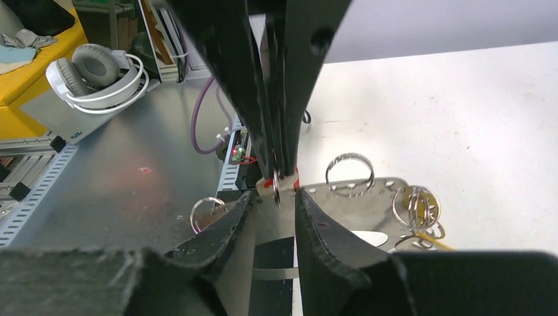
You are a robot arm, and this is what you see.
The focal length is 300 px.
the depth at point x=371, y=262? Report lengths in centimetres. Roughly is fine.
6 cm

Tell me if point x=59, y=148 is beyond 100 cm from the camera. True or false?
False

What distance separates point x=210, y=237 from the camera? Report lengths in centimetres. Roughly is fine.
9 cm

